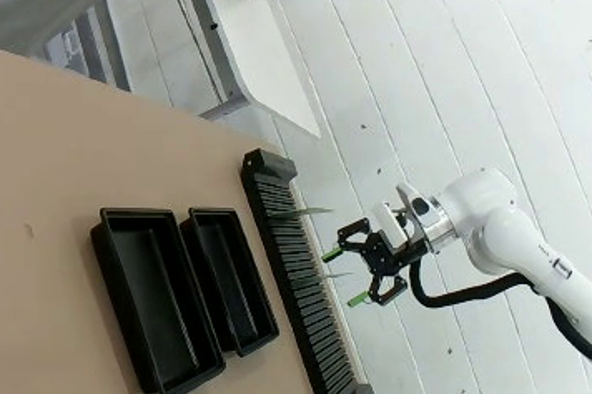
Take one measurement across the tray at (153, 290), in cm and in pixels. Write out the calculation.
True size: about 18.9 cm
Opposite edges: (126, 210), (188, 391)
Apparent size = sqrt((188 - 126)^2 + (391 - 210)^2) = 191 px
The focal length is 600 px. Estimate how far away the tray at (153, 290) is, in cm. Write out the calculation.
Distance = focal length * true size / apparent size = 600 * 18.9 / 191 = 59.4 cm
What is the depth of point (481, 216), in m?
0.92
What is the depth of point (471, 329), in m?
2.03
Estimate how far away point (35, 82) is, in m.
0.55
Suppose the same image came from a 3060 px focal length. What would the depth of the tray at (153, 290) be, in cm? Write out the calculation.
Distance = focal length * true size / apparent size = 3060 * 18.9 / 191 = 302.8 cm
